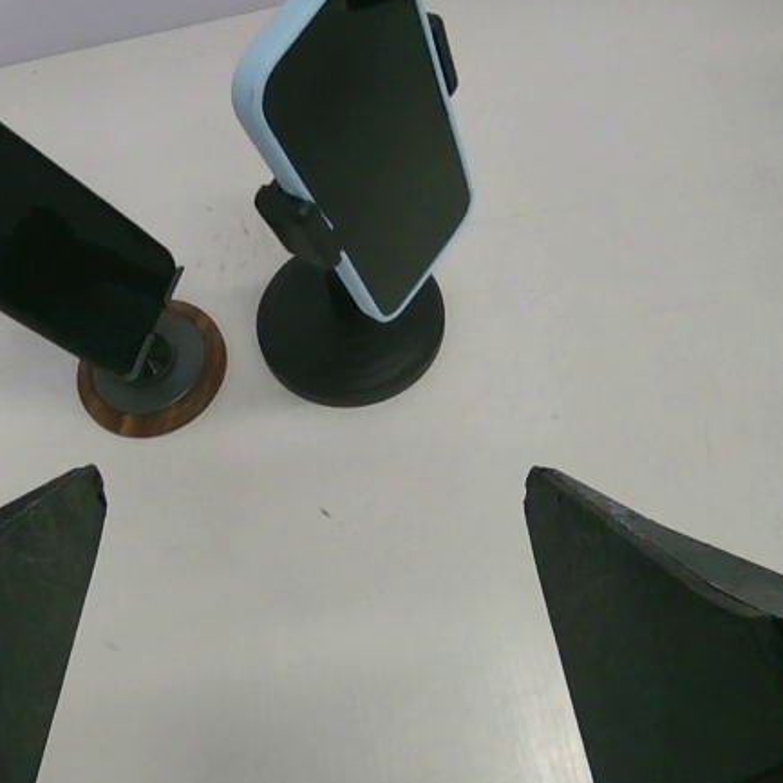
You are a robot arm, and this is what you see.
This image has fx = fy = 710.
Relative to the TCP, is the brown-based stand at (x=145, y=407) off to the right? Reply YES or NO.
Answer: NO
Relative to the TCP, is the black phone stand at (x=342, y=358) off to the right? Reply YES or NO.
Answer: YES
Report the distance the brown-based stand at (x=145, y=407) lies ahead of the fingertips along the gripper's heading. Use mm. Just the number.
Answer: 178
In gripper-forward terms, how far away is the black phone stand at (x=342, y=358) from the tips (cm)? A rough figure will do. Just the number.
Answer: 19
